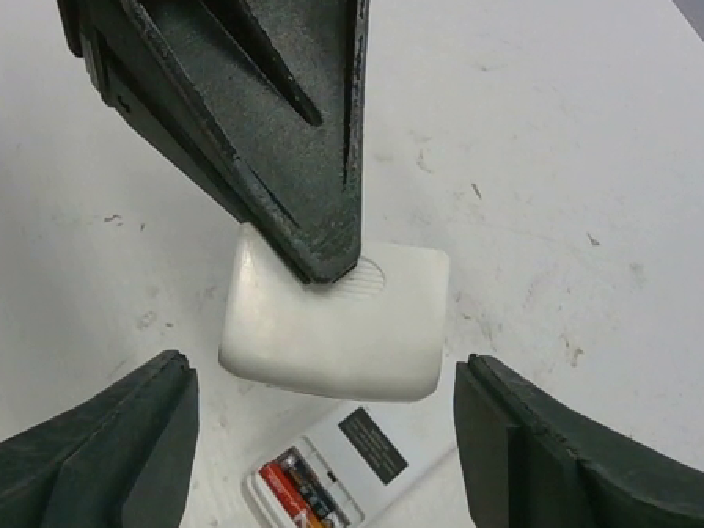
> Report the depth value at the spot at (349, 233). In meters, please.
About 0.149 meters from the camera.
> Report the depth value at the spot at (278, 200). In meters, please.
About 0.146 meters from the camera.
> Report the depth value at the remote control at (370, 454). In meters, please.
About 0.328 meters from the camera.
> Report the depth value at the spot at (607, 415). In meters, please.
About 0.412 meters from the camera.
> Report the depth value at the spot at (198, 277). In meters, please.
About 0.366 meters from the camera.
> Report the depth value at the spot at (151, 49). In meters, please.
About 0.141 meters from the camera.
